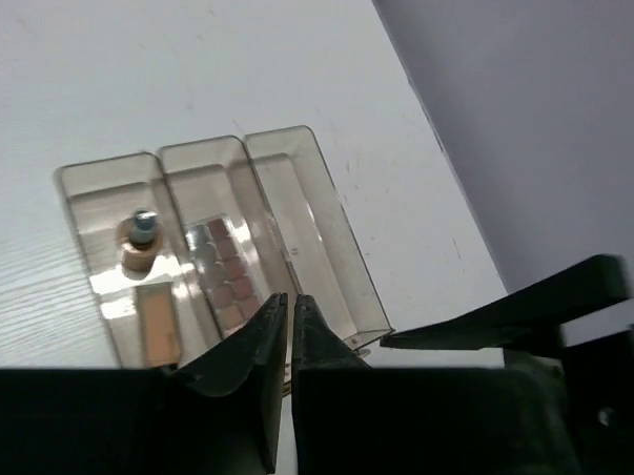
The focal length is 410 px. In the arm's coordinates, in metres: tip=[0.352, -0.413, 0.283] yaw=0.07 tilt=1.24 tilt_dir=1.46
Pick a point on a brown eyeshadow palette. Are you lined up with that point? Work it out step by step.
Brown eyeshadow palette: pixel (228, 286)
Spot straight below the gripper: (177, 349)
Gap right in the image ≈ 0.048 m
Gap up in the image ≈ 0.066 m
Image right, in the arm's axes = (cos(yaw), sin(yaw)) = (cos(0.07), sin(0.07)) = (0.998, 0.070)
Image up, in the arm's axes = (-sin(yaw), cos(yaw)) = (-0.070, 0.998)
Move = gap right · image right + gap up · image up = 0.048 · (0.998, 0.070) + 0.066 · (-0.070, 0.998) = (0.043, 0.069) m
Goal = tip + move = (0.352, -0.413) + (0.043, 0.069) = (0.395, -0.344) m
Length of the move = √(0.043² + 0.069²) = 0.081 m
Lined up (within 0.02 m)? 0.081 ≥ 0.02, so no
